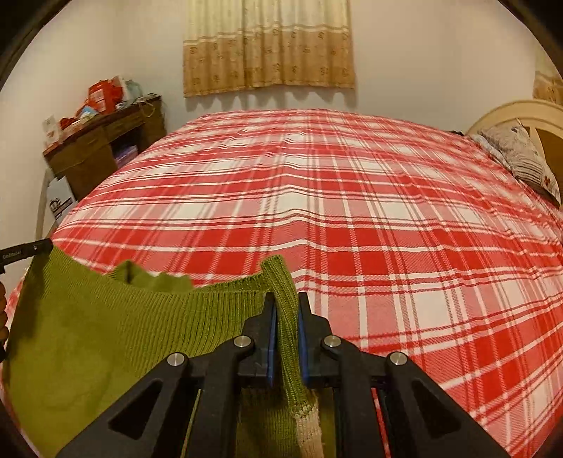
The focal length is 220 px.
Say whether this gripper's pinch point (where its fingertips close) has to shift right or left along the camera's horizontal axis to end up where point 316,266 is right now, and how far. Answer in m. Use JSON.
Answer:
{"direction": "right", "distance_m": 0.033}

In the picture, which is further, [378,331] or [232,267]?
[232,267]

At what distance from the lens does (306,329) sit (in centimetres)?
8.3

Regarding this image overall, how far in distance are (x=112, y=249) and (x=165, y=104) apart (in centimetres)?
218.2

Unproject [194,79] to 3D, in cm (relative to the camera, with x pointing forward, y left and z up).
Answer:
(142.1, 81.1, 147.6)

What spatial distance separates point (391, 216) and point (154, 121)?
2.21 m

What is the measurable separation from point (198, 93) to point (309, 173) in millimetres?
1878

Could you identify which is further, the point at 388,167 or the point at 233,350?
the point at 388,167

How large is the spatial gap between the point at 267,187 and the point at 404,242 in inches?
8.80

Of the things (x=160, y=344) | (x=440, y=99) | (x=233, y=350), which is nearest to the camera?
(x=233, y=350)

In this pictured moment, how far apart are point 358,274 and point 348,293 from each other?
0.03 meters

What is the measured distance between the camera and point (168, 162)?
1.555 feet

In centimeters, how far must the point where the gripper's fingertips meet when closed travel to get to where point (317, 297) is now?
7.6

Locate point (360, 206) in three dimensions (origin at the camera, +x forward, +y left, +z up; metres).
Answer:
(0.303, -0.113, 0.053)

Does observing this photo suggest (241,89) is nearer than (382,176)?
No

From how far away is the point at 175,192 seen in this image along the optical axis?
35.7 cm

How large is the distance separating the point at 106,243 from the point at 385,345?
39.2 centimetres

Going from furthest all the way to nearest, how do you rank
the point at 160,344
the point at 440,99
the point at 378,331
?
1. the point at 440,99
2. the point at 378,331
3. the point at 160,344

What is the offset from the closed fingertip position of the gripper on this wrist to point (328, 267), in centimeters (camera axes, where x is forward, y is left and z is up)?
(9.5, -4.6, 1.0)

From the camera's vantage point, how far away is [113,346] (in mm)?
133

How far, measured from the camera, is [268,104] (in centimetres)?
163.5

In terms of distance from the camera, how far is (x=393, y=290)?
0.651 feet

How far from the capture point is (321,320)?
0.09 m

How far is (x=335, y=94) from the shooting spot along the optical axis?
149.5 centimetres

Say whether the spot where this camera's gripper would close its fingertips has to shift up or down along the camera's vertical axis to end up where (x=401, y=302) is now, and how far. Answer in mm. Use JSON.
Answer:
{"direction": "down", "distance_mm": 23}

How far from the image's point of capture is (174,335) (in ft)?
0.46

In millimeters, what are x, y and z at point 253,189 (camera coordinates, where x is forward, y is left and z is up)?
(344, 49, 87)
